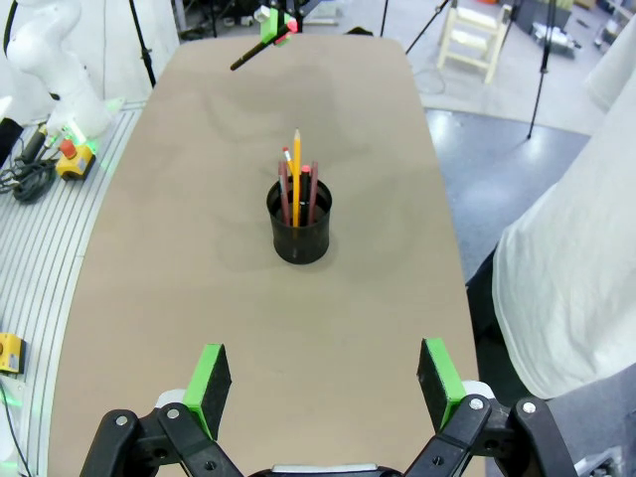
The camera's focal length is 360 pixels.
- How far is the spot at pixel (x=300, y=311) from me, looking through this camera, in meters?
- The spot at pixel (x=300, y=311) lies at roughly 0.479m from the camera.
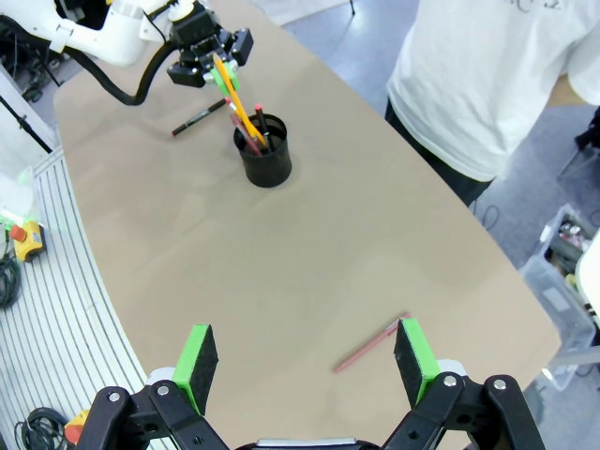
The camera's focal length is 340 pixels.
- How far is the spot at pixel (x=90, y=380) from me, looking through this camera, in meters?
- The spot at pixel (x=90, y=380) lies at roughly 0.591m from the camera.
